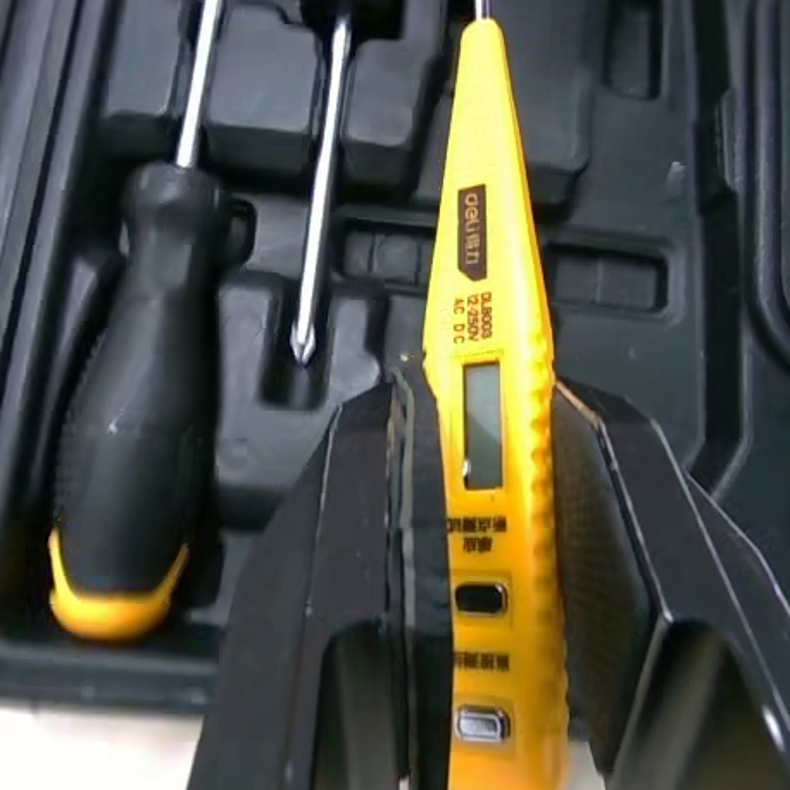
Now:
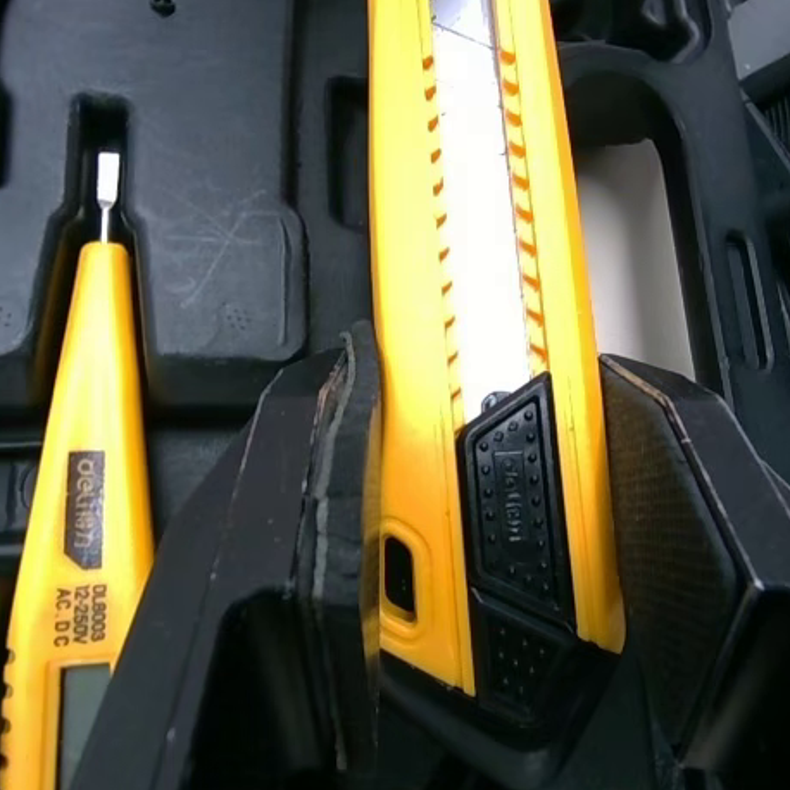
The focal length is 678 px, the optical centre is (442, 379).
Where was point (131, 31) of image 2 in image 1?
out of view
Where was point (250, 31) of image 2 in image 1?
out of view
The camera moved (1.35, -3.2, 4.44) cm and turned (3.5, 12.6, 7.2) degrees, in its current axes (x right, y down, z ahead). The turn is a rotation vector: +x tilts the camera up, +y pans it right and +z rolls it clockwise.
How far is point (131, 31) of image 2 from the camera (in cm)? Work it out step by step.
Same point in image 1: out of view, so can't triangulate
Depth by eye ≈ 10.4 cm
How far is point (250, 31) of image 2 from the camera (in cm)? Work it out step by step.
Same point in image 1: out of view, so can't triangulate
Depth by eye ≈ 10.8 cm
